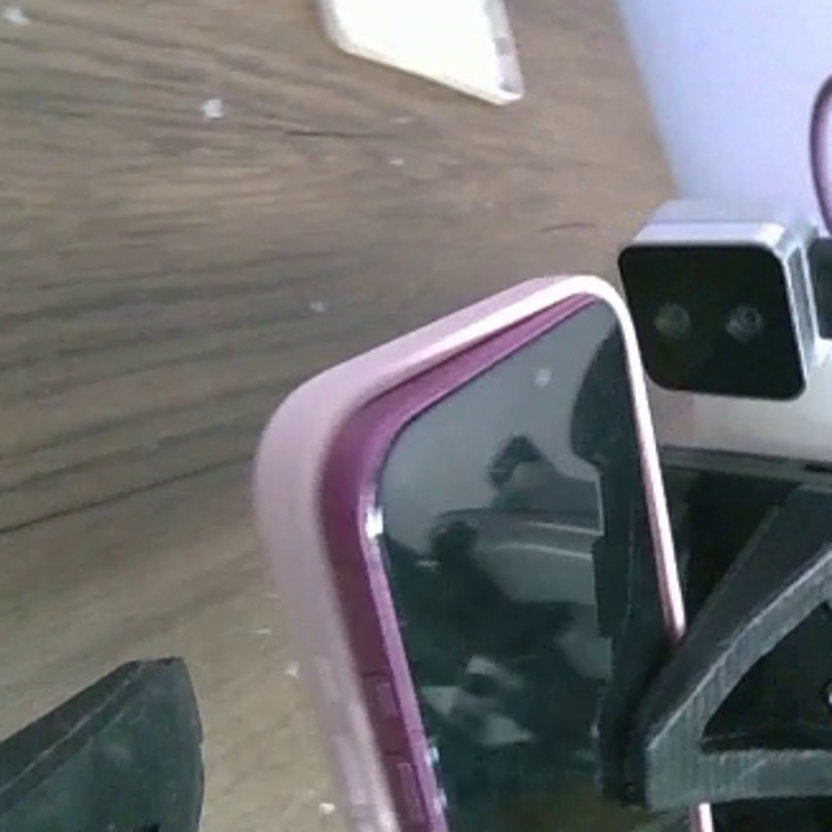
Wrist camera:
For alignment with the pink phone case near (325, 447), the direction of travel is left.
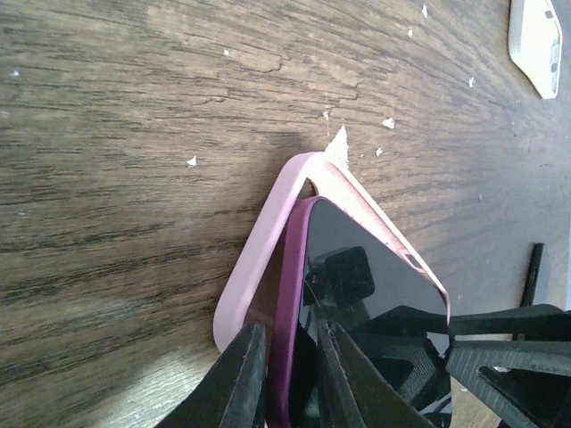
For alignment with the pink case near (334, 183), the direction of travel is right.
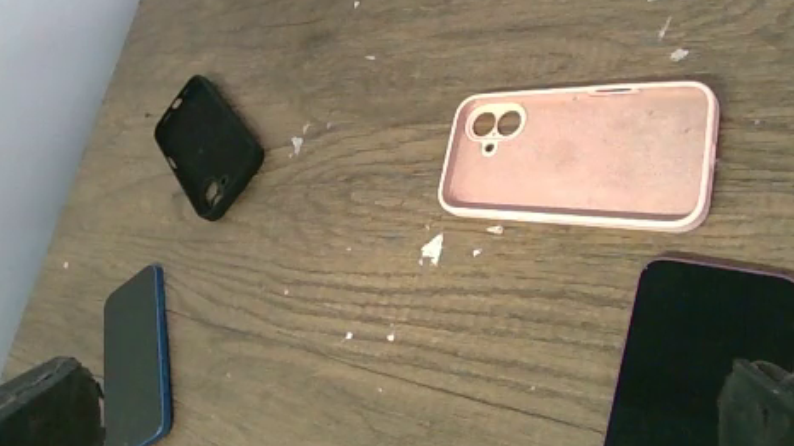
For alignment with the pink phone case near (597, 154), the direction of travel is right.
